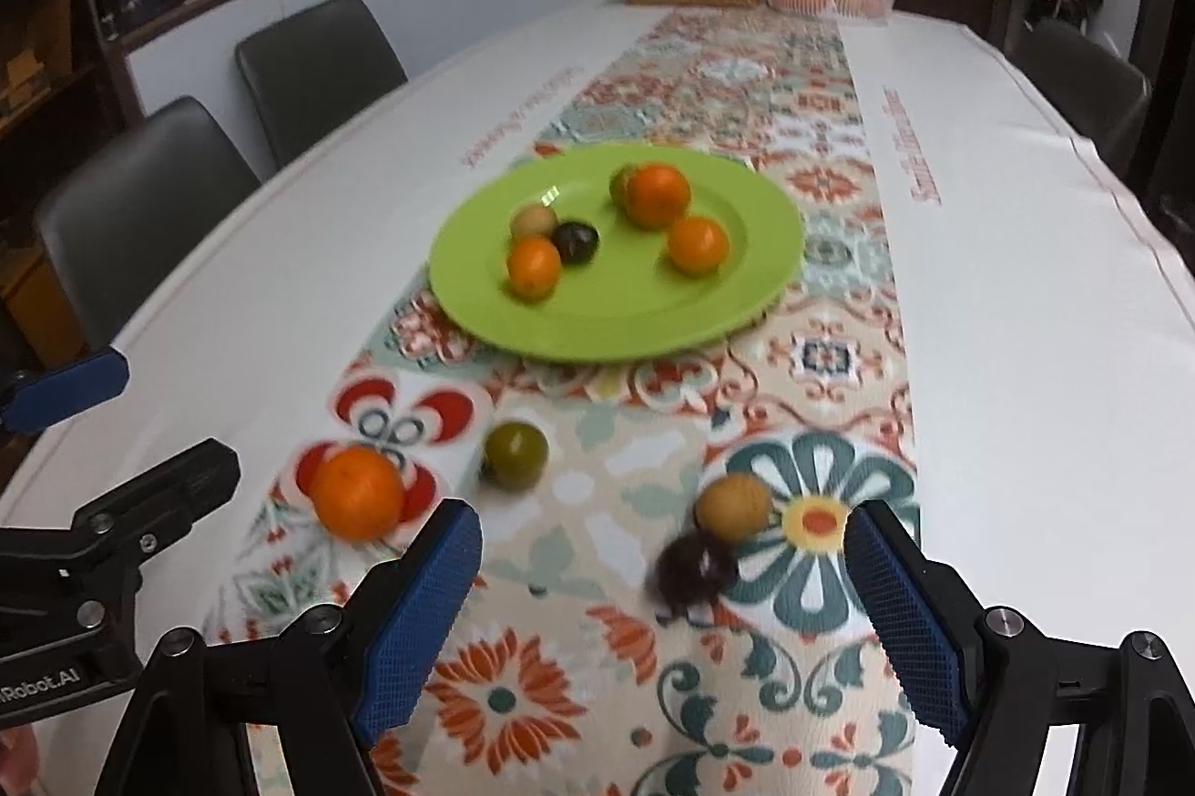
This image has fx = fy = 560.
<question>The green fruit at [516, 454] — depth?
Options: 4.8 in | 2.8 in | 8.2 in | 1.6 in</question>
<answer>8.2 in</answer>
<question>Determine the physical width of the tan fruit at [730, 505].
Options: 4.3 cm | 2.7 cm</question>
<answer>2.7 cm</answer>
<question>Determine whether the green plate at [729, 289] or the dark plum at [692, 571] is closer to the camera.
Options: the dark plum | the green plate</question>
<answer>the dark plum</answer>
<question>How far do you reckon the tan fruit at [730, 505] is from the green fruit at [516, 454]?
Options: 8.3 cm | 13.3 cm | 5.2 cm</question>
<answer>8.3 cm</answer>
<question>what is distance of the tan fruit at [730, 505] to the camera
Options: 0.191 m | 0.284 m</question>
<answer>0.191 m</answer>
